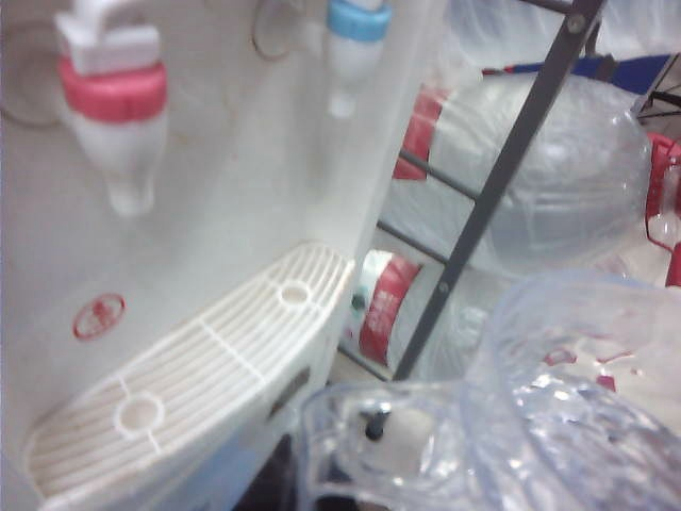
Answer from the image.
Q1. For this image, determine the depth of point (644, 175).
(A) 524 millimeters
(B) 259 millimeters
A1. (A)

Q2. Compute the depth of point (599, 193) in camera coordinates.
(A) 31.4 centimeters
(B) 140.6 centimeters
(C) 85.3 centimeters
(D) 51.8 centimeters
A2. (D)

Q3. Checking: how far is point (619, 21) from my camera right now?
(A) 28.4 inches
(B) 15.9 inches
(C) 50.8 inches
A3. (B)

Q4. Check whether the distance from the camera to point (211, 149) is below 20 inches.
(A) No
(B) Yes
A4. (B)

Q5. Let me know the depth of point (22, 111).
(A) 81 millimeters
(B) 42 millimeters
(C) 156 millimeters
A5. (C)

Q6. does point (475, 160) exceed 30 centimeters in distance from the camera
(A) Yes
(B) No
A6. (A)

